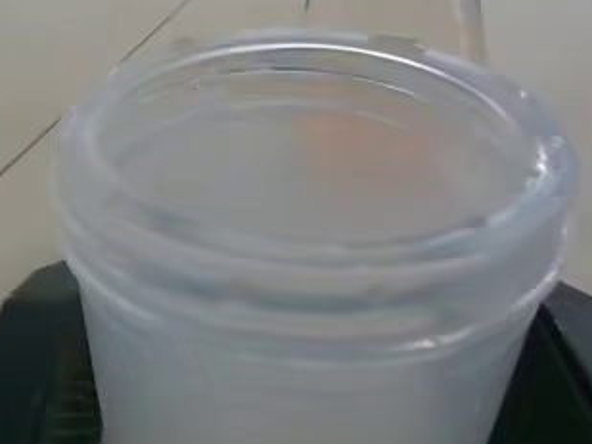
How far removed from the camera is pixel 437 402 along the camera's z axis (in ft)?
0.226

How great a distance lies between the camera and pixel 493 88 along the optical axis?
0.290 ft

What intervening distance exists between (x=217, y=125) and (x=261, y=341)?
32mm

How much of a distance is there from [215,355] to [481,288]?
0.93 inches

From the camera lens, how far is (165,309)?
2.53 inches

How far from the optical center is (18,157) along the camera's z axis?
0.365 m

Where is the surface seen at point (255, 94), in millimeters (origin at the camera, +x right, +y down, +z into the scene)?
(-5, -15, 91)

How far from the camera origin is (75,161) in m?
0.069

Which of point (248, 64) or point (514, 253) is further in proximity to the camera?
point (248, 64)

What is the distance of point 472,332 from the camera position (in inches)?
2.63

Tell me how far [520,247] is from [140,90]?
0.045 metres

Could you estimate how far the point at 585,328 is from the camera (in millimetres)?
73

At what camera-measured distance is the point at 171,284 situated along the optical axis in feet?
0.208

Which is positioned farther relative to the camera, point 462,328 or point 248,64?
point 248,64

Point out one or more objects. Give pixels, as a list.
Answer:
- funnel [317, 266]

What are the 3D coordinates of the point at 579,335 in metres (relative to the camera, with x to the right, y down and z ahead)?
(0.026, 0.011, 0.072)
